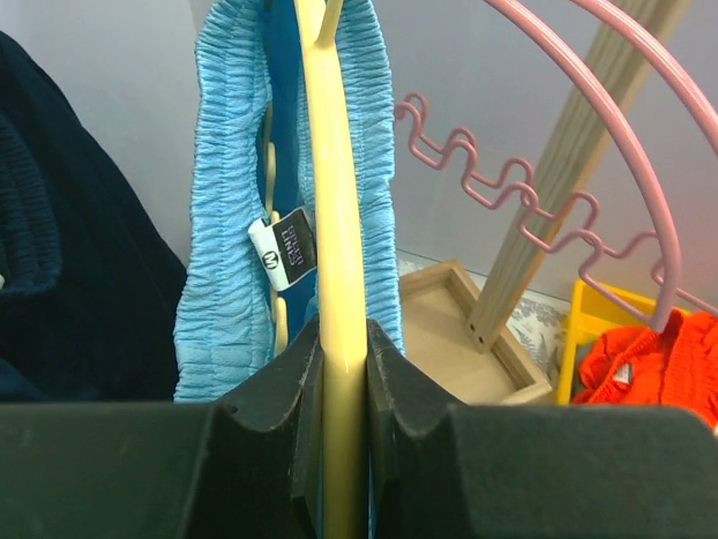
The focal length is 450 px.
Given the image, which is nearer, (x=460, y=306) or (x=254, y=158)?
(x=254, y=158)

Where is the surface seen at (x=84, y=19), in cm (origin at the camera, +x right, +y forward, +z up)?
(-28.9, 46.7, 26.4)

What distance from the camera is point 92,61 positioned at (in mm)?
490

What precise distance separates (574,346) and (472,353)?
0.133 meters

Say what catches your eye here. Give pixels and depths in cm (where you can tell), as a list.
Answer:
- shorts [227,222]: 17.3 cm
- pale-yellow hanger [334,200]

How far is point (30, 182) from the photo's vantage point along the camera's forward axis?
245 mm

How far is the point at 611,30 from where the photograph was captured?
12.87 inches

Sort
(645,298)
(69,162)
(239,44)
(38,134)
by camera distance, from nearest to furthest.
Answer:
1. (239,44)
2. (38,134)
3. (69,162)
4. (645,298)

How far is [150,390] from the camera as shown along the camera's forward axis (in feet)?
1.389

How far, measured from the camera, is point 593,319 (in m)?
0.691

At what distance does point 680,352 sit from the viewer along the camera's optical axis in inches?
22.43

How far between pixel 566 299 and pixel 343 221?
0.696 meters

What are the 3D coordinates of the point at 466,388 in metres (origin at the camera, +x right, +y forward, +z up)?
(0.146, 0.613, -0.161)

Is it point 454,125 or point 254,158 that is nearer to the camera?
point 254,158

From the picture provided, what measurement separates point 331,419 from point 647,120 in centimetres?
56.9

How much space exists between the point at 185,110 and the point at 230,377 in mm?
606

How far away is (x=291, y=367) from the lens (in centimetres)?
9.7

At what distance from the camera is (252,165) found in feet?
0.591
